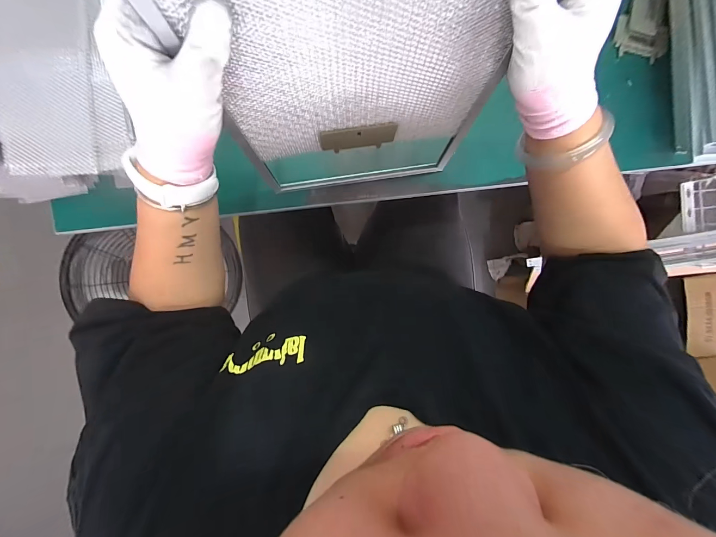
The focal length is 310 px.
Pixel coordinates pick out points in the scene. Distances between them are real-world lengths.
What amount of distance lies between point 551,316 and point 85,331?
1.511 ft

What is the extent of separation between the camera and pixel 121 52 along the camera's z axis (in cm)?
18.6

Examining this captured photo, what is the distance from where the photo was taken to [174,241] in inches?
11.29

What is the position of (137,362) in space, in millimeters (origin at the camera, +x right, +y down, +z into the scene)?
(-200, 86, 285)

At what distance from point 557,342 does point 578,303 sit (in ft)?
0.163

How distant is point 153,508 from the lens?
0.190 m

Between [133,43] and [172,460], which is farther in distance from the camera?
[172,460]

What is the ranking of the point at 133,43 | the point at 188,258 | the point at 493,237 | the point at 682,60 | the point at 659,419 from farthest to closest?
the point at 493,237 → the point at 682,60 → the point at 188,258 → the point at 659,419 → the point at 133,43

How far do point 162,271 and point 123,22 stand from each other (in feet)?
0.657

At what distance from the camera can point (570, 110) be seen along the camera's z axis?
24.8cm

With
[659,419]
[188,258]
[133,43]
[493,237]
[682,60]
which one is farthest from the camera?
[493,237]

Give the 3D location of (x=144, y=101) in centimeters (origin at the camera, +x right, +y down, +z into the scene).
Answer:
(-14.2, -11.2, 20.9)

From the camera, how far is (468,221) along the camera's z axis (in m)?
1.207

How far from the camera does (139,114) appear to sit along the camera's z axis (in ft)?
0.709

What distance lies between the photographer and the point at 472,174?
60.2 centimetres

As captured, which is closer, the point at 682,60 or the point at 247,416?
the point at 247,416

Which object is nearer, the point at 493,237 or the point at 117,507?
the point at 117,507

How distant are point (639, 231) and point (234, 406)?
425 millimetres

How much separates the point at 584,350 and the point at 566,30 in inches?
9.12

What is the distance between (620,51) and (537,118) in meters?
0.397

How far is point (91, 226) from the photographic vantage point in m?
0.503

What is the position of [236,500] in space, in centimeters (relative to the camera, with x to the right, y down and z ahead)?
(-7.6, 14.4, 19.5)

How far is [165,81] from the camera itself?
0.651ft
